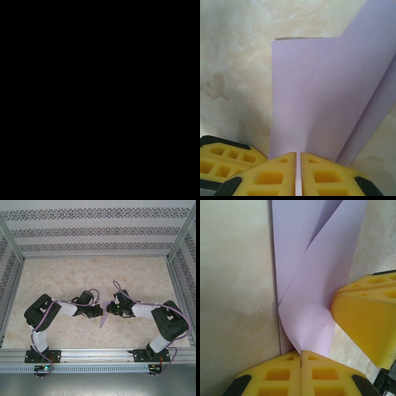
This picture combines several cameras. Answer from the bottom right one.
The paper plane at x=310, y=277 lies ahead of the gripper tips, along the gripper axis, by 0.6in.
